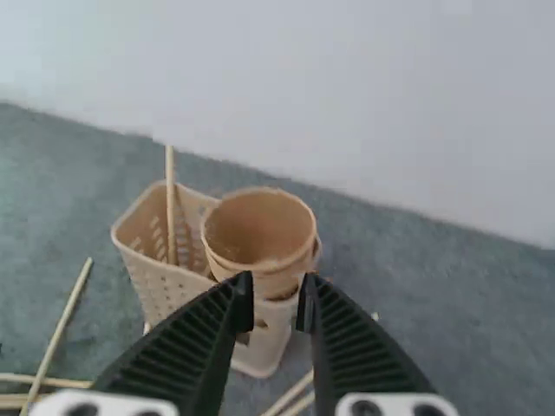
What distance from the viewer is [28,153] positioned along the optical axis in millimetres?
564

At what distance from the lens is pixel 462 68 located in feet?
1.327

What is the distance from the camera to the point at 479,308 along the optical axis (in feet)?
1.475

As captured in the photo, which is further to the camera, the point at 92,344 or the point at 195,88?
the point at 195,88

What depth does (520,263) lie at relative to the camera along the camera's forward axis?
19.54 inches

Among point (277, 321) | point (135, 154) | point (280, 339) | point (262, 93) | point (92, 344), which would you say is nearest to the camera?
point (277, 321)

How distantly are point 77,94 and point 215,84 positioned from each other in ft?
0.732

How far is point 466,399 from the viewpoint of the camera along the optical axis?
1.259ft

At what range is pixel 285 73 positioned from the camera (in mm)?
465

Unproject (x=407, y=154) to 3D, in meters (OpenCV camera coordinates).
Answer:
(0.168, -0.061, 0.498)

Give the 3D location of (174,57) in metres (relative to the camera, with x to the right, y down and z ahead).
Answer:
(-0.122, -0.180, 0.488)

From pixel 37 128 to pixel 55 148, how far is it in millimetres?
58

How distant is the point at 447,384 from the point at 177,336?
1.266 feet

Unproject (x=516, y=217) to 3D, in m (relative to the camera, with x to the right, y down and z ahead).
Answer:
(0.317, 0.018, 0.517)

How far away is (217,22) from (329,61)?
0.132 meters

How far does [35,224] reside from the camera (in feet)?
1.593

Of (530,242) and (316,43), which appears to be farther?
(530,242)

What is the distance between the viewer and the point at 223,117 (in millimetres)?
533

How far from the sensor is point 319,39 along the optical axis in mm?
427

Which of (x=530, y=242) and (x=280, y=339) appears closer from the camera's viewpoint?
(x=280, y=339)

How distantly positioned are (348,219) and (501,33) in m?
0.262

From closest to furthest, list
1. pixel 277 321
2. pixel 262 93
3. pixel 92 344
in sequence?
pixel 277 321
pixel 92 344
pixel 262 93

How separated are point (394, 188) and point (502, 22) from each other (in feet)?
0.766
